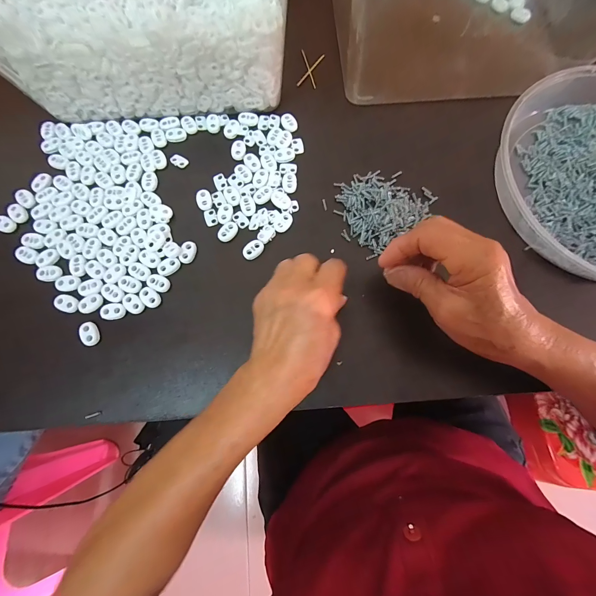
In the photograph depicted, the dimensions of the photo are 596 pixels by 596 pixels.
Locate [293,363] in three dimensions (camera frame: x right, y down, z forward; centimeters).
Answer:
(-0.3, 4.6, 20.7)

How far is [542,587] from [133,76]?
497 millimetres

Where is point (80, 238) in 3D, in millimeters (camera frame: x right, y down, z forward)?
(-220, -60, 299)

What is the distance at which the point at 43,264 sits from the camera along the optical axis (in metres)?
0.29

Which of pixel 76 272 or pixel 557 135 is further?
pixel 557 135

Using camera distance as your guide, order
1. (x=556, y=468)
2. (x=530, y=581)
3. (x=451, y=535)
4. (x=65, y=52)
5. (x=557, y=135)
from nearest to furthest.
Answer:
(x=530, y=581) → (x=451, y=535) → (x=65, y=52) → (x=557, y=135) → (x=556, y=468)

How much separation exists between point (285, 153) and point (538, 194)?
0.27m

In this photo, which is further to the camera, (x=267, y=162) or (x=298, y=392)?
(x=267, y=162)

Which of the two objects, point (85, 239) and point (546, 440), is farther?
point (546, 440)

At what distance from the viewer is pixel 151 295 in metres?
0.28

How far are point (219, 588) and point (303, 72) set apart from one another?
964 mm

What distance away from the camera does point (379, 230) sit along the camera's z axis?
29.8cm

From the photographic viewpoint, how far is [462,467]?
283mm

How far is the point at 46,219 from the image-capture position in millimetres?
304

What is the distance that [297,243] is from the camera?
0.30 meters

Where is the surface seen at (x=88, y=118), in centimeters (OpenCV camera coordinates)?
(-23.4, -20.0, 33.0)

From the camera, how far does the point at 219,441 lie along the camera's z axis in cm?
20.1

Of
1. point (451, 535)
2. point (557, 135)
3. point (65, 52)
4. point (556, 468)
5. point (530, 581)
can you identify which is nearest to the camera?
point (530, 581)

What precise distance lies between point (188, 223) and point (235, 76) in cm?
15.1

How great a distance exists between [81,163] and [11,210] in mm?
84

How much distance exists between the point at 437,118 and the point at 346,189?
13.4 centimetres

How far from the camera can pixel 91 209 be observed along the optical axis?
307 millimetres

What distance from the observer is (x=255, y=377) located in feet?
0.68
